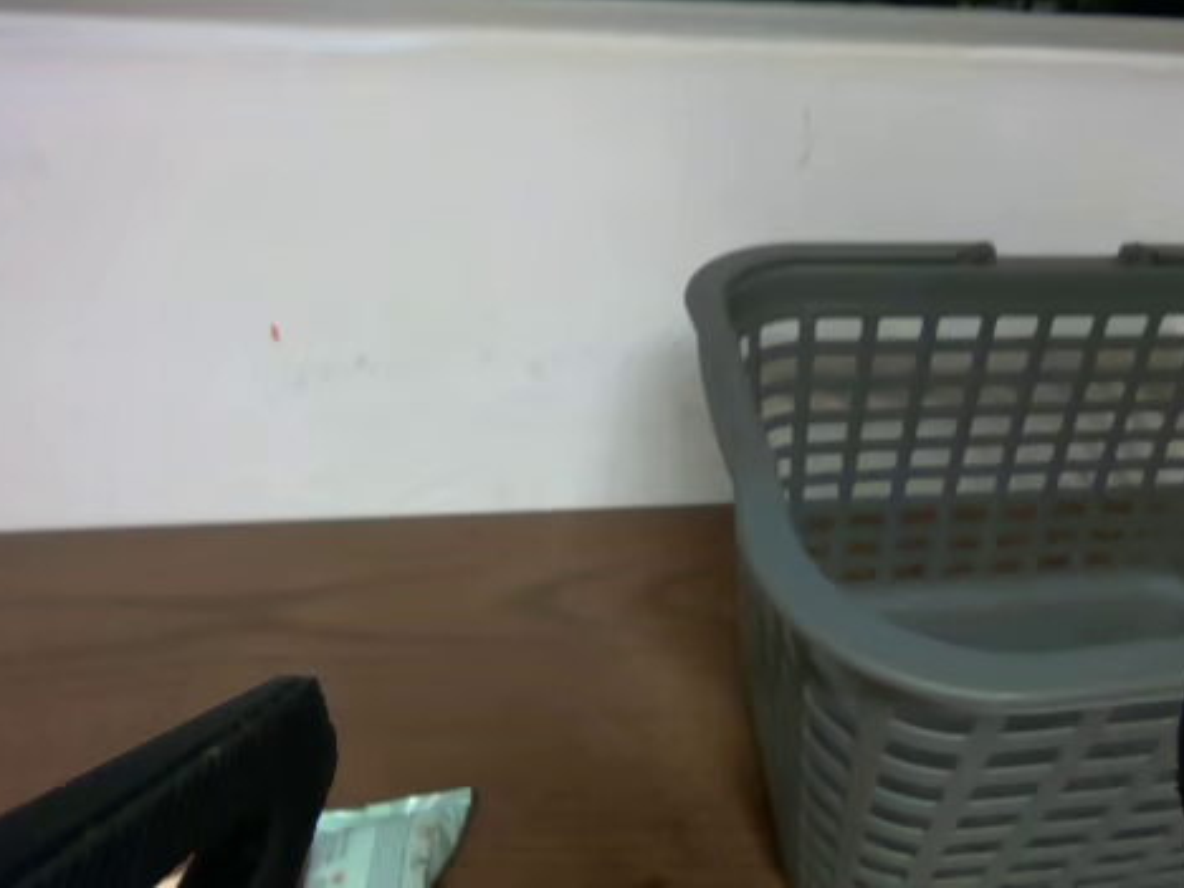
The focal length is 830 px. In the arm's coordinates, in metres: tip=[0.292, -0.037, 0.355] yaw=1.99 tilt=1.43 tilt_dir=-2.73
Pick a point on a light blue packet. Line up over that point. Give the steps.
Light blue packet: at (390, 836)
Spot straight below the gripper: below the picture
Offset right in the picture ≈ -0.148 m
Offset up in the picture ≈ 0.173 m
Picture right, in the arm's axes = (cos(yaw), sin(yaw)) = (cos(1.99), sin(1.99)) = (-0.407, 0.913)
Picture up, in the arm's axes = (-sin(yaw), cos(yaw)) = (-0.913, -0.407)
Move = offset right * picture right + offset up * picture up = -0.148 * (-0.407, 0.913) + 0.173 * (-0.913, -0.407) = (-0.098, -0.206) m
Target = tip + move = (0.292, -0.037) + (-0.098, -0.206) = (0.194, -0.243) m
Distance to move = sqrt((-0.098)^2 + (-0.206)^2) = 0.228 m
Lined up before moving (within 0.02 m)? 0.228 >= 0.02, so no
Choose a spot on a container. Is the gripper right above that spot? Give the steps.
Container: at (1015, 659)
Spot straight below the gripper: below the picture
Offset right in the picture ≈ 0.088 m
Offset up in the picture ≈ 0.091 m
Picture right, in the arm's axes = (cos(yaw), sin(yaw)) = (cos(1.99), sin(1.99)) = (-0.407, 0.913)
Picture up, in the arm's axes = (-sin(yaw), cos(yaw)) = (-0.913, -0.407)
Move = offset right * picture right + offset up * picture up = 0.088 * (-0.407, 0.913) + 0.091 * (-0.913, -0.407) = (-0.119, 0.043) m
Target = tip + move = (0.292, -0.037) + (-0.119, 0.043) = (0.173, 0.006) m
Distance to move = sqrt((-0.119)^2 + 0.043^2) = 0.127 m
Lined up (within 0.02 m)? 0.127 >= 0.02, so no
